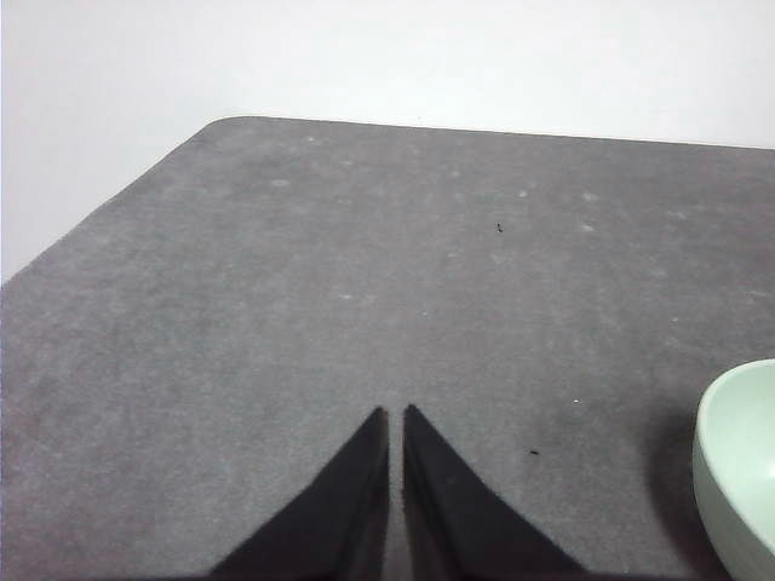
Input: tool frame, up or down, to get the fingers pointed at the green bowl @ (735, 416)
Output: down
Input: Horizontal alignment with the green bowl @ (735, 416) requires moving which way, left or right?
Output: right
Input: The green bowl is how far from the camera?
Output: around 9.6 inches
